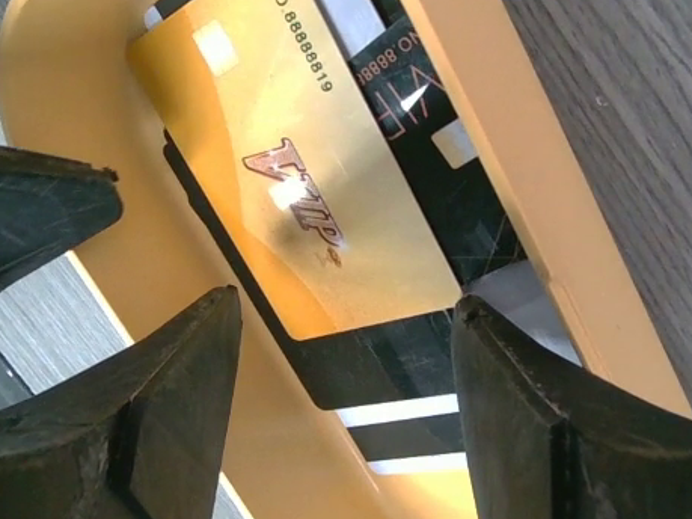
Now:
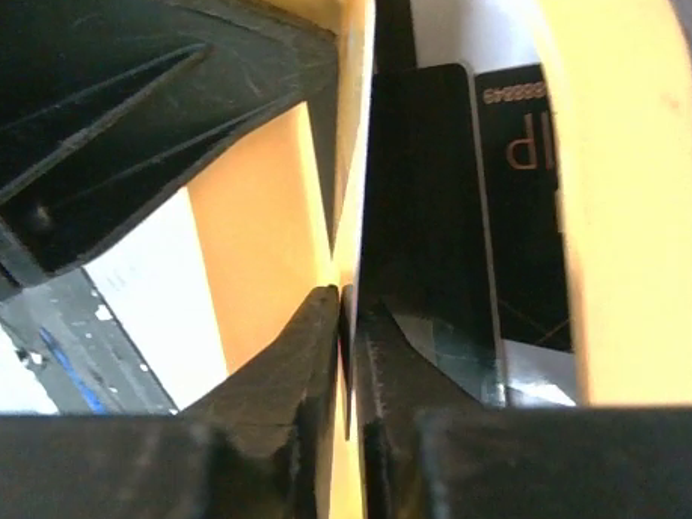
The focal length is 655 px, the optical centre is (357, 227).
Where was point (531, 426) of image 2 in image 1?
on the gripper
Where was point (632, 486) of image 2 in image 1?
on the gripper
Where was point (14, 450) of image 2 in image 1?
on the gripper
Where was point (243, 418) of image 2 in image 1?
on the gripper
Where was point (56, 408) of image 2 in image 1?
out of view
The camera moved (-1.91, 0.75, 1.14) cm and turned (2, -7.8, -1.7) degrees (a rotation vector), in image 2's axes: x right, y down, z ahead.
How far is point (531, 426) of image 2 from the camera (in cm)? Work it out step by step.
Match in image 1: it moves with the camera, so can't triangulate
Depth by eye ≈ 3.5 cm
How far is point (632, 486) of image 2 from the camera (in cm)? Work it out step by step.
Match in image 1: it moves with the camera, so can't triangulate
Depth by eye ≈ 3.2 cm
